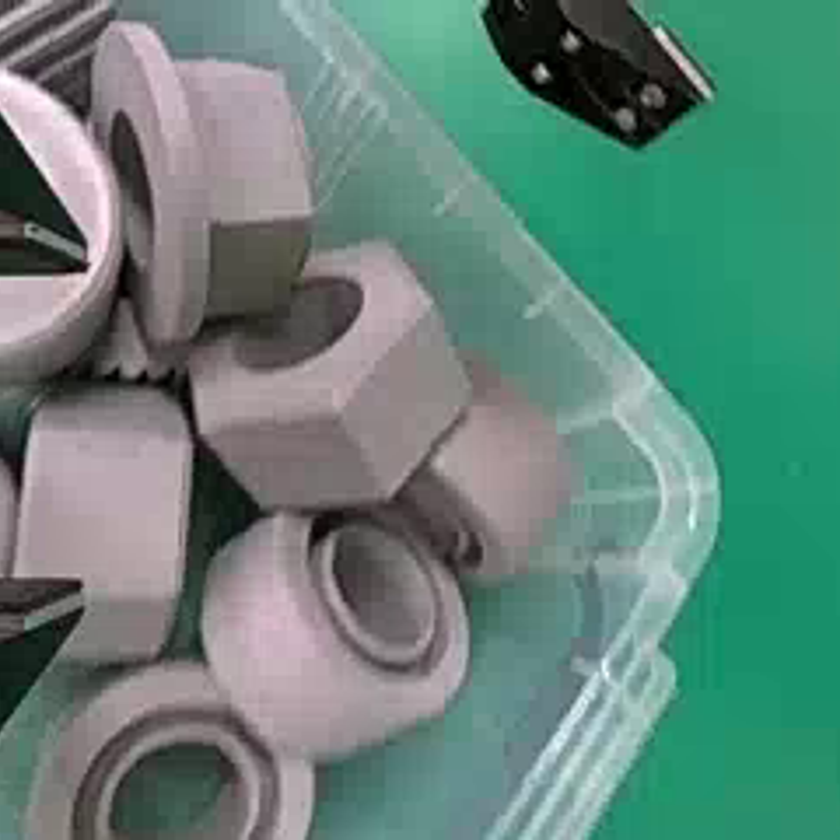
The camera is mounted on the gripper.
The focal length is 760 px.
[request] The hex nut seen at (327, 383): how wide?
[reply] 8.7 cm wide.
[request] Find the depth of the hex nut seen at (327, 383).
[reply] Approximately 23.1 cm.
